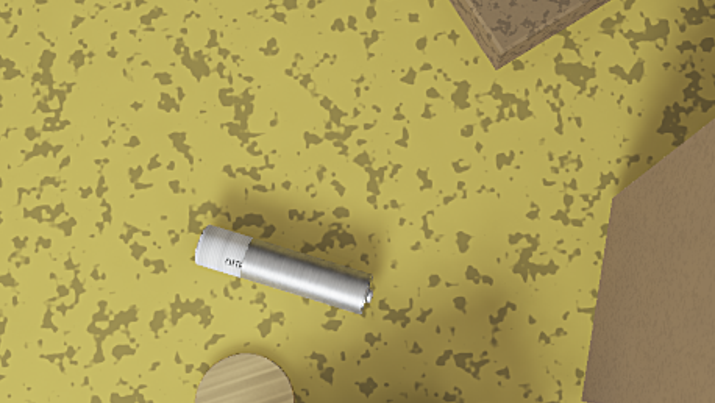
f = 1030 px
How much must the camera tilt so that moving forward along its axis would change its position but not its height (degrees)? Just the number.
81

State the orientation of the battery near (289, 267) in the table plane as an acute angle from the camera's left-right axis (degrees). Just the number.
17

